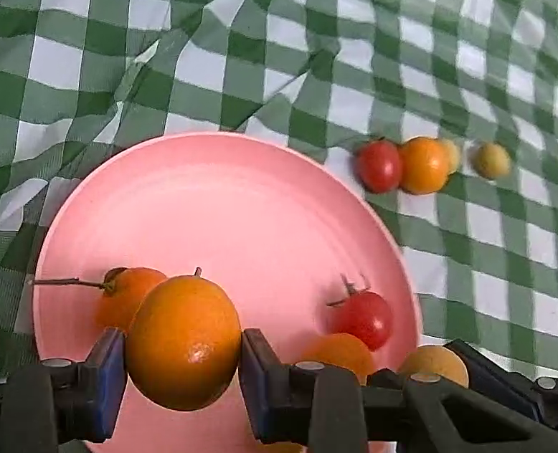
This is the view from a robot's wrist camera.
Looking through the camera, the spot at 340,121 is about 37.0 centimetres away.
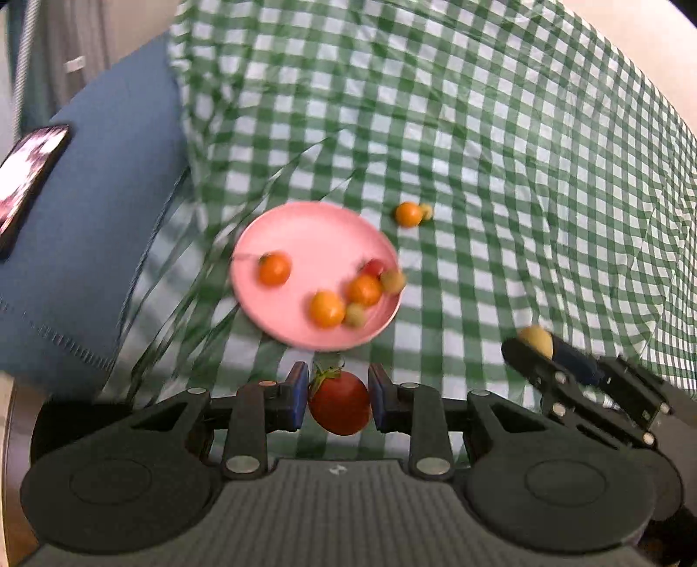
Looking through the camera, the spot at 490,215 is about 52.7 centimetres away.
